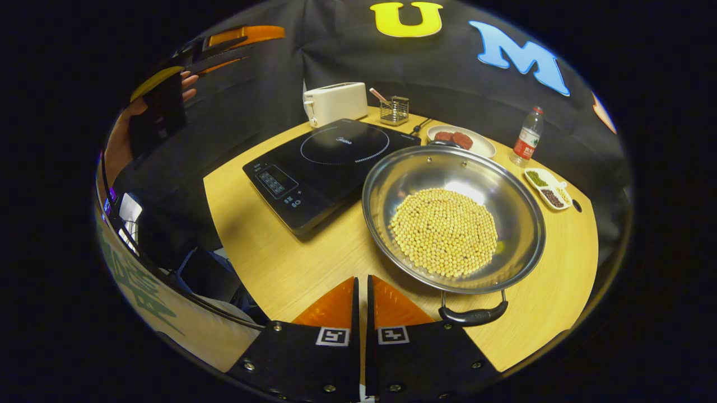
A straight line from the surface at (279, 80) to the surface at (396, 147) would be ninety-five centimetres long.
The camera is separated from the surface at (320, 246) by twenty-five centimetres.
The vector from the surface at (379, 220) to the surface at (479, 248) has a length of sixteen centimetres.
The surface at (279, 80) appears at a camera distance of seventy-one centimetres.
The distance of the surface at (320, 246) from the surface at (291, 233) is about six centimetres.
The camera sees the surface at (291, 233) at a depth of twenty-seven centimetres.
